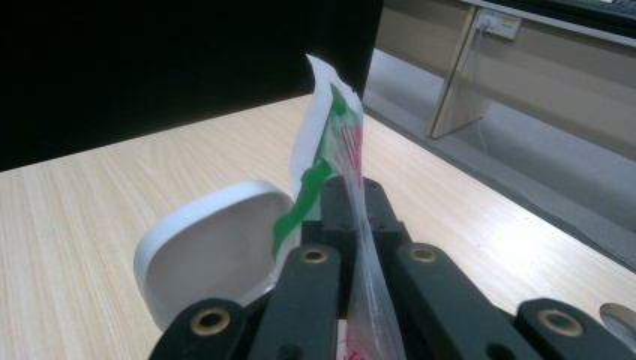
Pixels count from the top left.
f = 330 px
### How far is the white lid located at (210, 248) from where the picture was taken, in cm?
13.9

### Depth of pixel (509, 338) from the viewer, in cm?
5.0

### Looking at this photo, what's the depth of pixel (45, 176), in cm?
38.6

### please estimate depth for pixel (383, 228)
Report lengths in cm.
8.2

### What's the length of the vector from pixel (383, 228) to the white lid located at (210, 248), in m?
0.086

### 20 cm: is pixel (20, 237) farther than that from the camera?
yes

